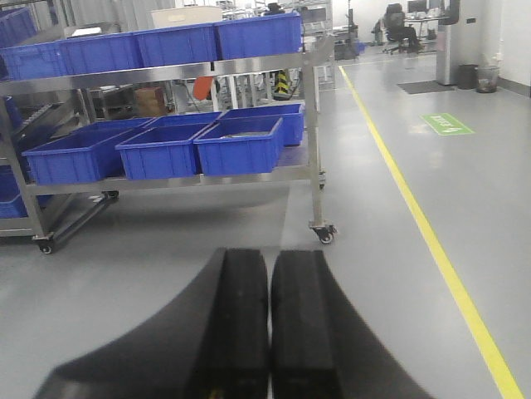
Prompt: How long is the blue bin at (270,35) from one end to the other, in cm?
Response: around 34.0 cm

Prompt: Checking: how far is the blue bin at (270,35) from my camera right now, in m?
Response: 1.685 m.

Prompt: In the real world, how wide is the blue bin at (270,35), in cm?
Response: That'd be about 14.9 cm.

